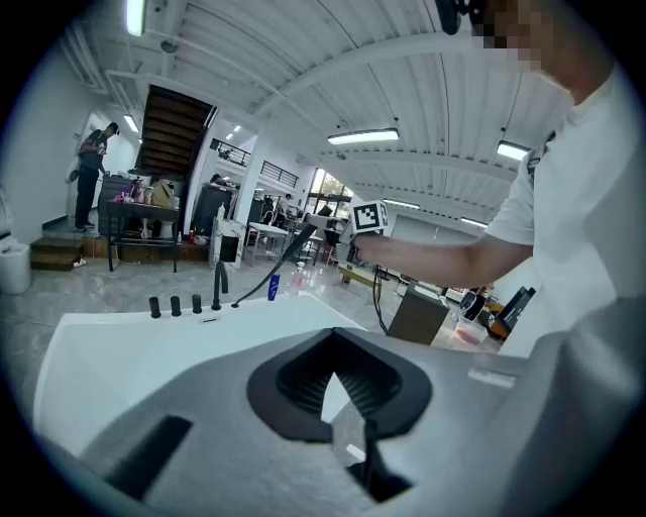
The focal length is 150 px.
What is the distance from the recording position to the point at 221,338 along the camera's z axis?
1.821 ft

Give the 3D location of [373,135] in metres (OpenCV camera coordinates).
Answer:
(0.666, -1.706, 1.775)

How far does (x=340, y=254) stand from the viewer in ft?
1.258

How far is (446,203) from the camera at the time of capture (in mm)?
3411

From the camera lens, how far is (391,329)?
59.07 inches

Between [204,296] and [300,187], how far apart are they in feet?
17.397

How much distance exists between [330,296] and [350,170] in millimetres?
3404

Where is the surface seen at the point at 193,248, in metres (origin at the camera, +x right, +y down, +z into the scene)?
(-2.230, -0.128, 2.080)

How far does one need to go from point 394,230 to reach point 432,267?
5.411 m

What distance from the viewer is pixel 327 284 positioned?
3.190m

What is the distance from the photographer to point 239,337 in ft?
1.981

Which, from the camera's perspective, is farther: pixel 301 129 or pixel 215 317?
pixel 301 129

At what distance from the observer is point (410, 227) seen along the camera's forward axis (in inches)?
186.98

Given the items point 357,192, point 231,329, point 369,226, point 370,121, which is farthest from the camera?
point 357,192

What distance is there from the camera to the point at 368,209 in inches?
12.59

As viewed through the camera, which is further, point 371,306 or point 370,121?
point 371,306

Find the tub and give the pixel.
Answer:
(121, 343)

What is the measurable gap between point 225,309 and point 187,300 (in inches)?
46.00
